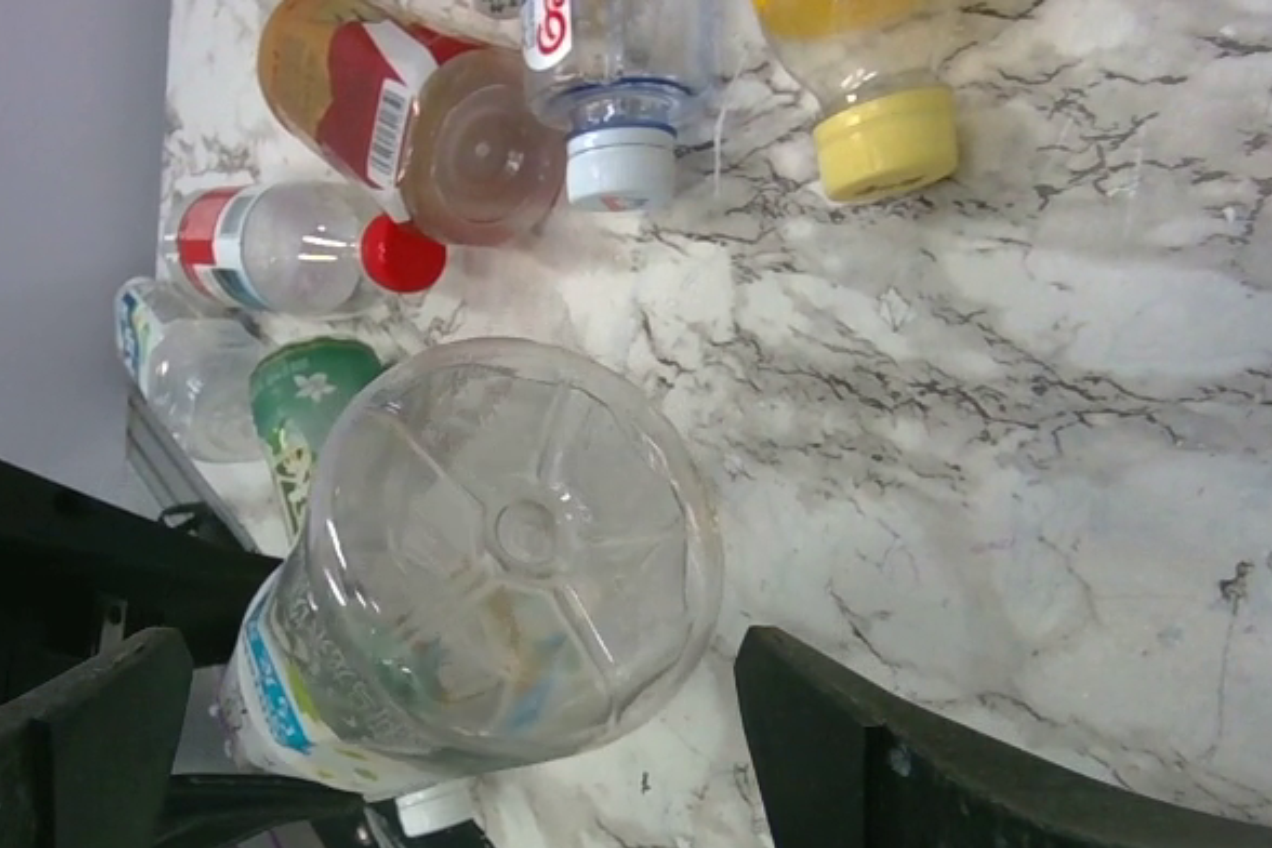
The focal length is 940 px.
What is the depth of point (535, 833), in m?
0.40
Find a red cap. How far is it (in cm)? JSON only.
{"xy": [394, 254], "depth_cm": 36.3}
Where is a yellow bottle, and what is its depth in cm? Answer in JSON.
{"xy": [859, 48], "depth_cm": 24.5}
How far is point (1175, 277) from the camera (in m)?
0.19
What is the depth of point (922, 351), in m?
0.24
